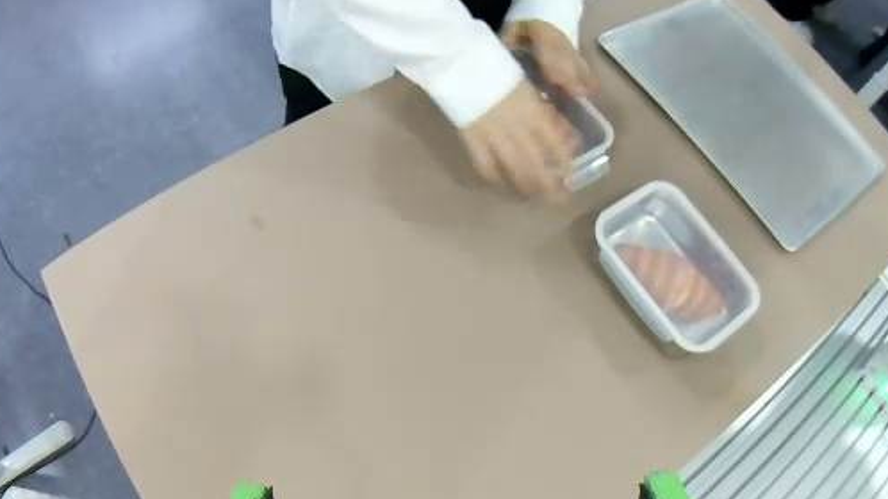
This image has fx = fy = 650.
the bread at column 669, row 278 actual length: 4.7 inches
